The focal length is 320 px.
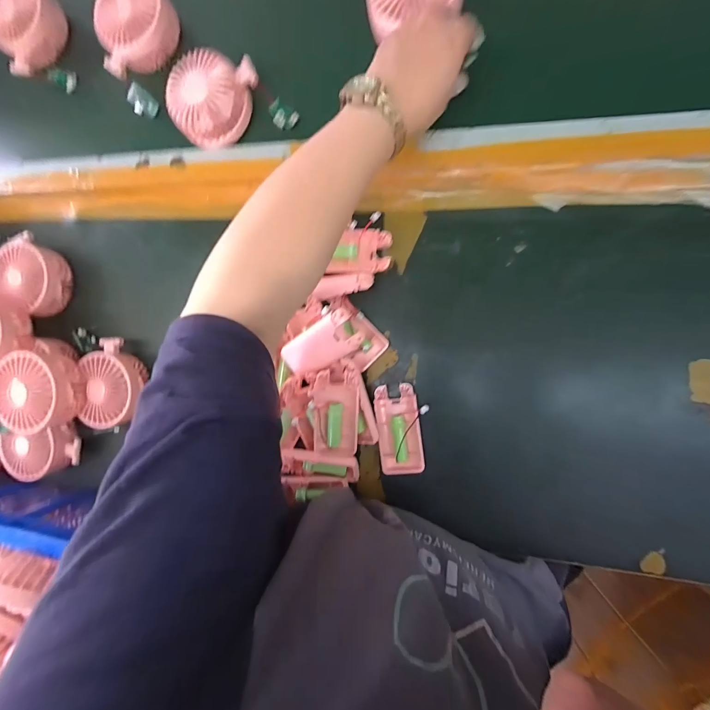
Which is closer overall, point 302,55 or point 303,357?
point 303,357

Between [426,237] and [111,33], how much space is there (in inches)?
17.16

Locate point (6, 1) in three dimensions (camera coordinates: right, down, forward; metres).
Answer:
(-0.424, -0.429, 0.393)

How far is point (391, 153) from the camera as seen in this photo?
266mm

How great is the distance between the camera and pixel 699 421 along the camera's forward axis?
306 mm

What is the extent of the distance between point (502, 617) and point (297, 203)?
377 millimetres

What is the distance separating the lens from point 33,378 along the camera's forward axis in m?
0.36

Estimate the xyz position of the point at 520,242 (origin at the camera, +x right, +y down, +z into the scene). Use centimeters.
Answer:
(17.5, -11.9, 34.3)

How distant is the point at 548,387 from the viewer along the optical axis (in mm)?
358

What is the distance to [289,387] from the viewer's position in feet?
1.11

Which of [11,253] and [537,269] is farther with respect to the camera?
[11,253]

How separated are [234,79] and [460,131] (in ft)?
0.83

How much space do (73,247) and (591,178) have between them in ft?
2.08

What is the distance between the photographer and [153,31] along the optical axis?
0.37 metres

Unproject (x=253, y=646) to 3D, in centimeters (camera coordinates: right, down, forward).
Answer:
(-4.6, 13.2, 14.6)

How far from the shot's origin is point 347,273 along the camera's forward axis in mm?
355

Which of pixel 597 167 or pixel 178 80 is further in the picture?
pixel 178 80

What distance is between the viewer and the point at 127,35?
0.37m

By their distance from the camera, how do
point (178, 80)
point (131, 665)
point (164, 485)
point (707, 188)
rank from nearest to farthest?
point (131, 665) < point (164, 485) < point (707, 188) < point (178, 80)

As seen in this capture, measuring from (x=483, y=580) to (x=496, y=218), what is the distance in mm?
362

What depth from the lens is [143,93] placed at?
39.8cm

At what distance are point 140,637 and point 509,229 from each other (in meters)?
0.41

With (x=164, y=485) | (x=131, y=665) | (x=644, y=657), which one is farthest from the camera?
(x=644, y=657)
